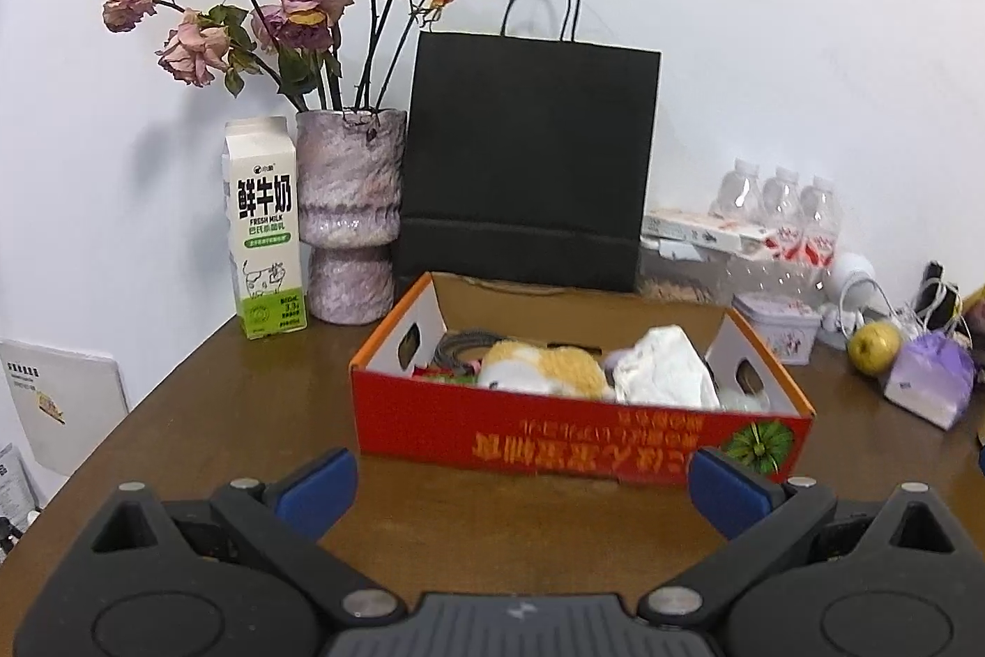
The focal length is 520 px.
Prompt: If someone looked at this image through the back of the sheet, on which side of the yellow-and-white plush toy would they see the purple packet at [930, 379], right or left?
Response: Left

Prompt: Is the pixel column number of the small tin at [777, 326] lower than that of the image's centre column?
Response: No

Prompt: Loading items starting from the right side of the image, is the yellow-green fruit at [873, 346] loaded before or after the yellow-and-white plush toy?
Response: Before

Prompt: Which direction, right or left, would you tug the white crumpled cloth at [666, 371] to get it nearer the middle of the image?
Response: Left

